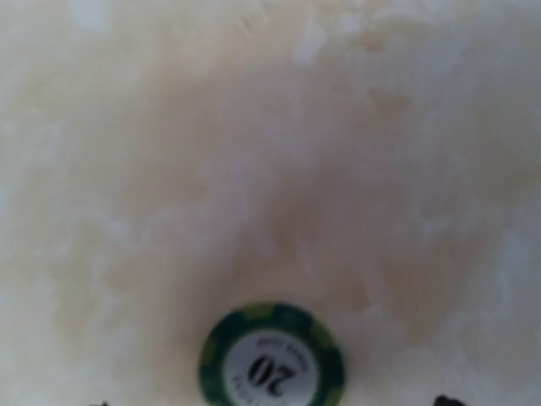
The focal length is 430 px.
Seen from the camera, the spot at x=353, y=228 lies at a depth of eleven centimetres.
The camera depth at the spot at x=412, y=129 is eleven centimetres.
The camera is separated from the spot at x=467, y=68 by eleven centimetres.
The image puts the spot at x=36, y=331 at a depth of twelve centimetres.
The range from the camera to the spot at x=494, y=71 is eleven centimetres.
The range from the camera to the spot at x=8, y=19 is thirteen centimetres.
